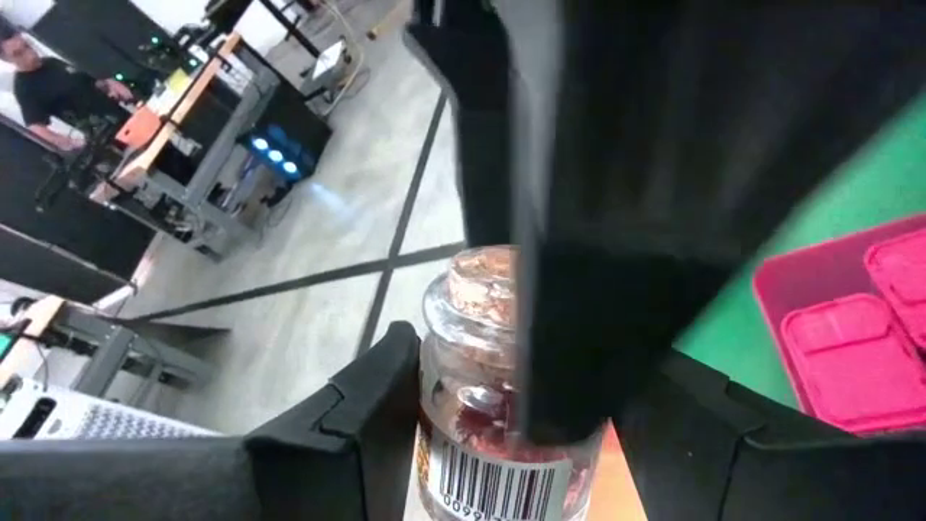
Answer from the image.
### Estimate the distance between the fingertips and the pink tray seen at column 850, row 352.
about 0.222 metres

